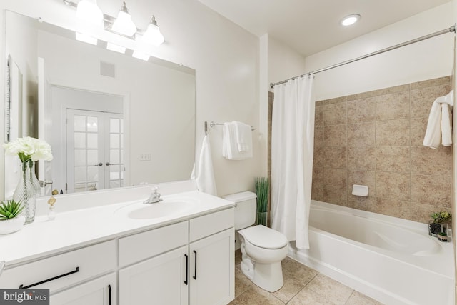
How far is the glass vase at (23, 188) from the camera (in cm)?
97.3
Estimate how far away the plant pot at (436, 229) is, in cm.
175.6
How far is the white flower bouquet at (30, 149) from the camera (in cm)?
94.3
